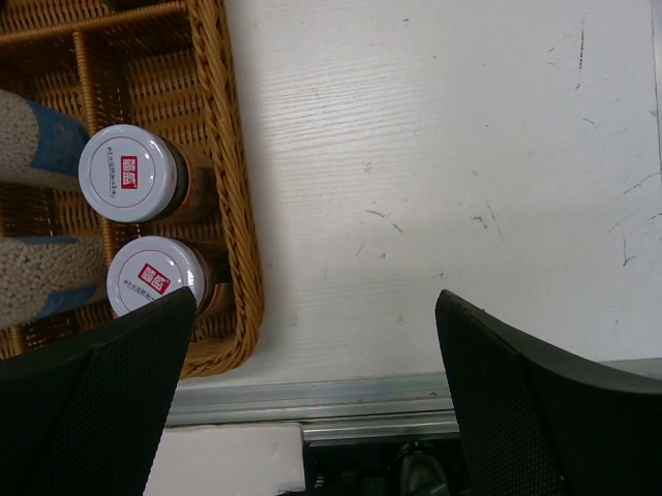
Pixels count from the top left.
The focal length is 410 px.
Along the gripper's pointing direction, would the short jars at 129,173 lie beyond a 9cm advance?
yes
tool tip to the metal rail at 310,398, distance please
Tell me briefly.
23.7cm away.
lateral delta fingertips to the short jars at 129,173
Tell me briefly.
Should be 12.1cm left.
